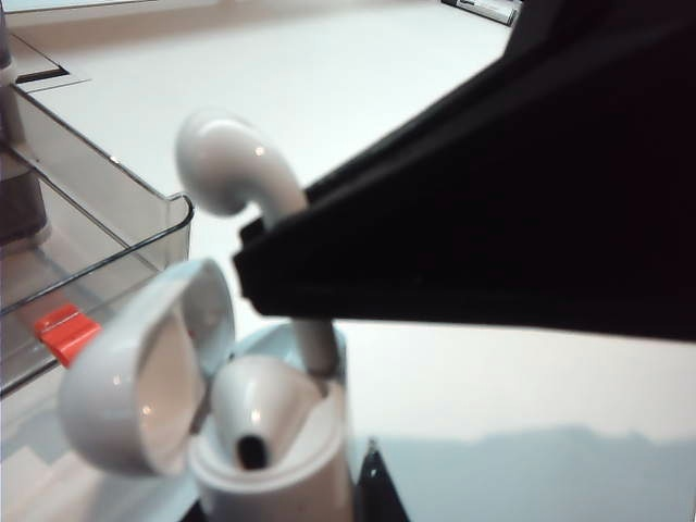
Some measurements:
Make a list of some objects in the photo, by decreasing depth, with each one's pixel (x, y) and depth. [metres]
clear plastic tray: [107, 233], 0.241 m
red plastic piece: [65, 331], 0.171 m

